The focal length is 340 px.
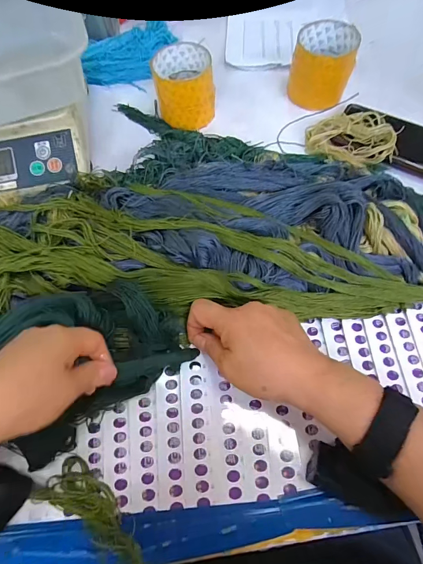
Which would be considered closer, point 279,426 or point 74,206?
point 279,426

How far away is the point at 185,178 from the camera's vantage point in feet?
1.328

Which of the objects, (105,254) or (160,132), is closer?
(105,254)

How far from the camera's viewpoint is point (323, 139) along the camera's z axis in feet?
1.516

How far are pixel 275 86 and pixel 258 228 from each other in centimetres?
30.1

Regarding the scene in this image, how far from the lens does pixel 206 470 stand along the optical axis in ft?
1.048

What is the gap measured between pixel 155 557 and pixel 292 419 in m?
0.165

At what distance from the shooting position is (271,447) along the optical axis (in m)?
0.325

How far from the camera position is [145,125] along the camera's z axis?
1.689 feet

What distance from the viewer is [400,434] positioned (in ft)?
0.794

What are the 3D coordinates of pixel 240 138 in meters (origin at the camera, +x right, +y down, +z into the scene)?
(0.041, -0.205, 0.494)

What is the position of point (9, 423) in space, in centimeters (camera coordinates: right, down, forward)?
(-13.9, 9.8, 23.7)

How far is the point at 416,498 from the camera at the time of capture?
244 mm

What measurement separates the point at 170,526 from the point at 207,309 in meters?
0.192

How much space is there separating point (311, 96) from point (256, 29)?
8.67 inches

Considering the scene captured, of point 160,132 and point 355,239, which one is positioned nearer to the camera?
point 355,239

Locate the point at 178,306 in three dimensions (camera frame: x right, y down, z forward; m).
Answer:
(-0.033, 0.024, 0.343)

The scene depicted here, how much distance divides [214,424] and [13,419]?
0.575 feet

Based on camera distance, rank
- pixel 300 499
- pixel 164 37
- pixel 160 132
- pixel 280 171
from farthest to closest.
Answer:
pixel 164 37
pixel 160 132
pixel 280 171
pixel 300 499

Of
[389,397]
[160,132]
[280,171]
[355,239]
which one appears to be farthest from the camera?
[160,132]

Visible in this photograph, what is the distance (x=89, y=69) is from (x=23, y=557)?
2.033 ft

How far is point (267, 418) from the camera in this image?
1.100 ft

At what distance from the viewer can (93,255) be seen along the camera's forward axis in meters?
0.336
